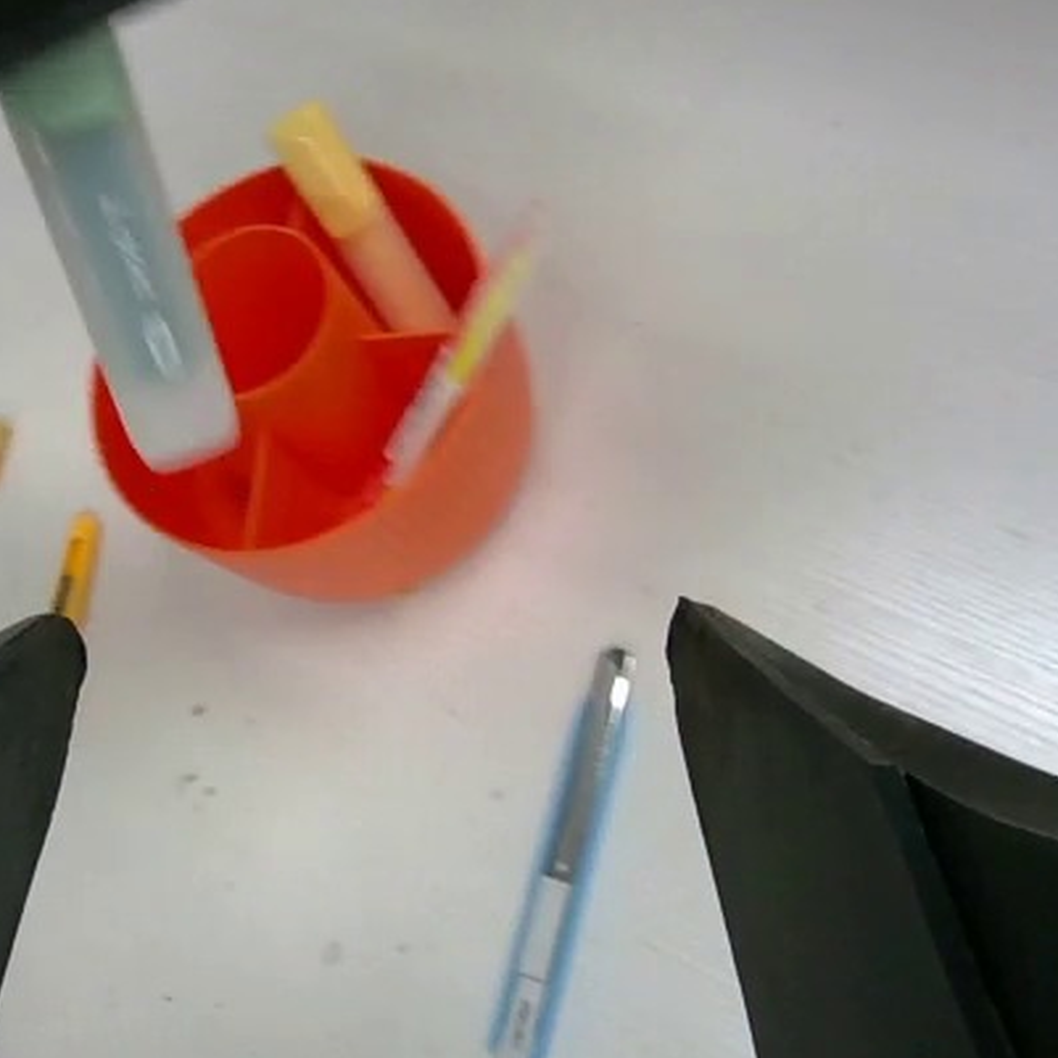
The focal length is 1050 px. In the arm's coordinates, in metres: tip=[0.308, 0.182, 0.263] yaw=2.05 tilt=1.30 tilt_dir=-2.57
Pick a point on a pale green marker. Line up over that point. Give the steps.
Pale green marker: pixel (77, 127)
Going straight down, the gripper lands at: (622, 815)
Offset right in the picture ≈ -0.050 m
Offset up in the picture ≈ 0.093 m
Picture right, in the arm's axes = (cos(yaw), sin(yaw)) = (cos(2.05), sin(2.05)) = (-0.461, 0.887)
Picture up, in the arm's axes = (-sin(yaw), cos(yaw)) = (-0.887, -0.461)
Move = offset right * picture right + offset up * picture up = -0.050 * (-0.461, 0.887) + 0.093 * (-0.887, -0.461) = (-0.059, -0.087) m
New position = tip + move = (0.308, 0.182) + (-0.059, -0.087) = (0.249, 0.095) m
Distance to move = sqrt((-0.059)^2 + (-0.087)^2) = 0.105 m
Lined up before the move (within 0.02 m)? 0.105 >= 0.02, so no
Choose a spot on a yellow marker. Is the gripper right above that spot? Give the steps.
Yellow marker: pixel (72, 594)
Going straight down, the gripper lands at: (622, 815)
Offset right in the picture ≈ -0.228 m
Offset up in the picture ≈ 0.103 m
Picture right, in the arm's axes = (cos(yaw), sin(yaw)) = (cos(2.05), sin(2.05)) = (-0.461, 0.887)
Picture up, in the arm's axes = (-sin(yaw), cos(yaw)) = (-0.887, -0.461)
Move = offset right * picture right + offset up * picture up = -0.228 * (-0.461, 0.887) + 0.103 * (-0.887, -0.461) = (0.014, -0.250) m
New position = tip + move = (0.308, 0.182) + (0.014, -0.250) = (0.322, -0.068) m
Distance to move = sqrt(0.014^2 + (-0.250)^2) = 0.250 m
Lined up (within 0.02 m)? 0.250 >= 0.02, so no
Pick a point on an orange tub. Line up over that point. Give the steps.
Orange tub: pixel (283, 510)
Going straight down, the gripper lands at: (622, 815)
Offset right in the picture ≈ -0.094 m
Offset up in the picture ≈ 0.096 m
Picture right, in the arm's axes = (cos(yaw), sin(yaw)) = (cos(2.05), sin(2.05)) = (-0.461, 0.887)
Picture up, in the arm's axes = (-sin(yaw), cos(yaw)) = (-0.887, -0.461)
Move = offset right * picture right + offset up * picture up = -0.094 * (-0.461, 0.887) + 0.096 * (-0.887, -0.461) = (-0.042, -0.128) m
New position = tip + move = (0.308, 0.182) + (-0.042, -0.128) = (0.266, 0.054) m
Distance to move = sqrt((-0.042)^2 + (-0.128)^2) = 0.135 m
Lined up before the move (within 0.02 m)? 0.135 >= 0.02, so no
